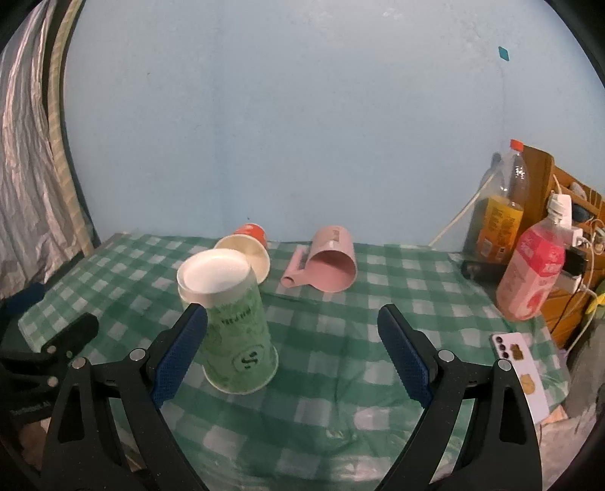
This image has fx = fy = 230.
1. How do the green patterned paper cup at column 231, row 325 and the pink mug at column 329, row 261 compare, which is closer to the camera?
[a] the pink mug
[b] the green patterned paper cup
[b] the green patterned paper cup
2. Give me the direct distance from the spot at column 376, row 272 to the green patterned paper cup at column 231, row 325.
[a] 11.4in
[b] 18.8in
[a] 11.4in
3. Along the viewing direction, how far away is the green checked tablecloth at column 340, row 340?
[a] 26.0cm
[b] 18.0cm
[a] 26.0cm
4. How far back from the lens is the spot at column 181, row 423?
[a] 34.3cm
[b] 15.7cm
[b] 15.7cm
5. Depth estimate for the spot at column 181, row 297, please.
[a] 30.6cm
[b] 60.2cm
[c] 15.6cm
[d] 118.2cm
[c] 15.6cm
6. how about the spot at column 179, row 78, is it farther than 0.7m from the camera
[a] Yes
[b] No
[b] No
